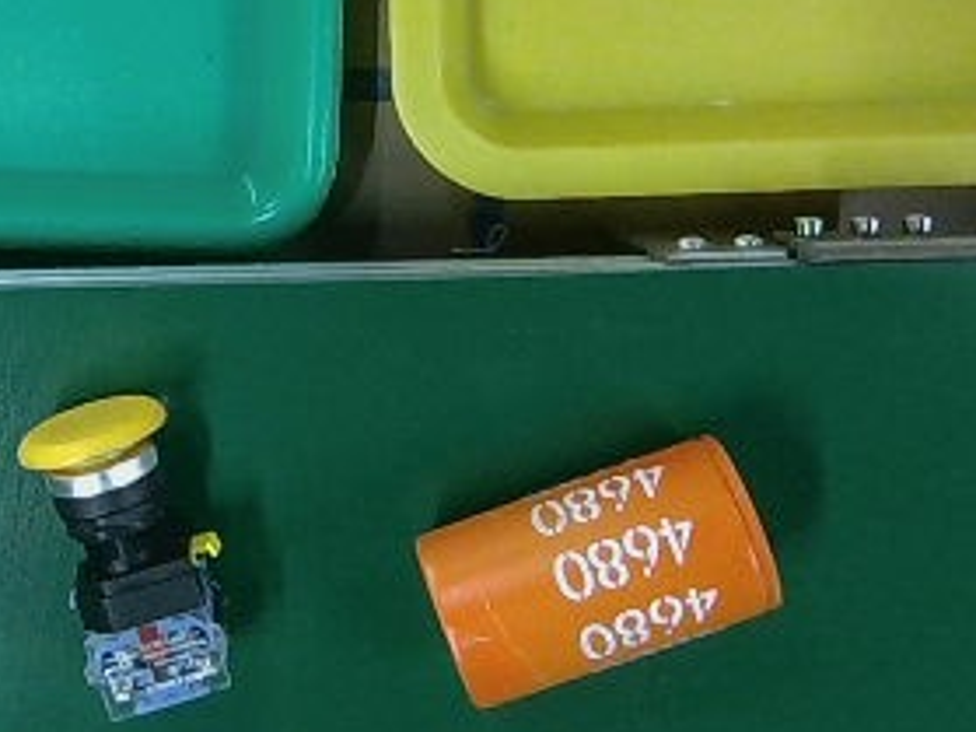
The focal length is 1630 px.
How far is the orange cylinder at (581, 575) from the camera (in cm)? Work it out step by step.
Actual span ≈ 8.3 cm
Opposite edges: (443, 622), (758, 517)
Apparent span = √((758 - 443)² + (622 - 517)²) = 332 px
Depth = focal length · actual span / apparent span = 1630 · 8.3 / 332 = 40.8 cm
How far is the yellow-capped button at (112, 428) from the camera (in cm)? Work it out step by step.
Actual span ≈ 4.0 cm
Opposite edges: (19, 460), (165, 411)
Apparent span = √((165 - 19)² + (460 - 411)²) = 154 px
Depth = focal length · actual span / apparent span = 1630 · 4.0 / 154 = 42.3 cm
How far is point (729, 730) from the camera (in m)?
0.439
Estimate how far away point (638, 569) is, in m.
0.407
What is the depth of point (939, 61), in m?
0.478
